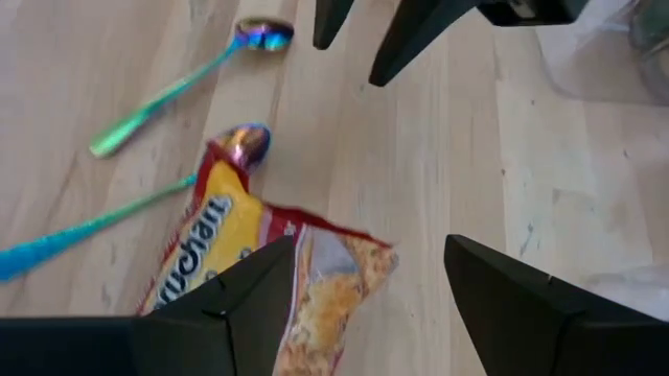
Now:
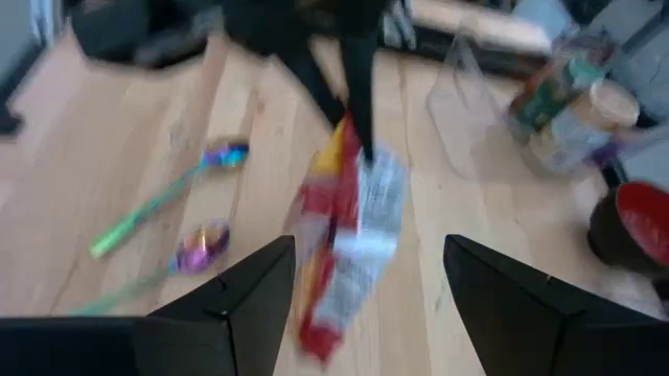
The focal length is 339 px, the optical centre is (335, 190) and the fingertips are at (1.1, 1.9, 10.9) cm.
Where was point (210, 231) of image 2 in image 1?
[248, 135]
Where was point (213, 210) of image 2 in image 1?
[247, 110]
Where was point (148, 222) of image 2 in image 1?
[164, 118]
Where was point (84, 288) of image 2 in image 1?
[85, 196]
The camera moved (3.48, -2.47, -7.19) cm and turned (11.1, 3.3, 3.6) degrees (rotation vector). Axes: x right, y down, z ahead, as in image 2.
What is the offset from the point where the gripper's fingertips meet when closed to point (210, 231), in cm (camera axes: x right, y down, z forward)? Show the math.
In image 1: (248, 135)
Lens distortion: small
With the camera's turn undone = (248, 135) rotated by (-11.1, -3.3, -3.6) degrees = (227, 207)
Disparity in y = 207 - 231 = -24 px
Pixels from centre = 207 - 190 = 17 px
Depth = (focal length × move down - pixels from centre × move ahead) / disparity = (339 × (-2.47) - 17 × (-7.19)) / (-24) = (-837.33 - (-122.23)) / (-24) = -715.1 / (-24) = 29.8 cm
Right of the camera = (x - centre x) × depth / focal length = (210 - 335) × 29.8 / 339 = -11.0 cm
Down from the camera = (y - centre y) × depth / focal length = (231 - 190) × 29.8 / 339 = 3.6 cm
From the fingertips = (right, down, depth) - fingertips = (-11.0, 3.6, 29.8) - (1.1, 1.9, 10.9) = (-12.1, 1.7, 18.9) cm
Between the fingers? no
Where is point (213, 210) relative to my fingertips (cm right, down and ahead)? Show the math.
In image 1: (247, 110)
Lens distortion: small
With the camera's turn undone = (247, 110) rotated by (-11.1, -3.3, -3.6) degrees = (225, 183)
Disparity in y = 183 - 210 = -27 px
Pixels from centre = 183 - 190 = -7 px
Depth = (focal length × move down - pixels from centre × move ahead) / disparity = (339 × (-2.47) - (-7) × (-7.19)) / (-27) = (-837.33 - 50.33) / (-27) = -887.66 / (-27) = 32.9 cm
Right of the camera = (x - centre x) × depth / focal length = (213 - 335) × 32.9 / 339 = -11.8 cm
Down from the camera = (y - centre y) × depth / focal length = (210 - 190) × 32.9 / 339 = 1.9 cm
From the fingertips = (right, down, depth) - fingertips = (-11.8, 1.9, 32.9) - (1.1, 1.9, 10.9) = (-12.9, 0.0, 22.0) cm
Between the fingers? no
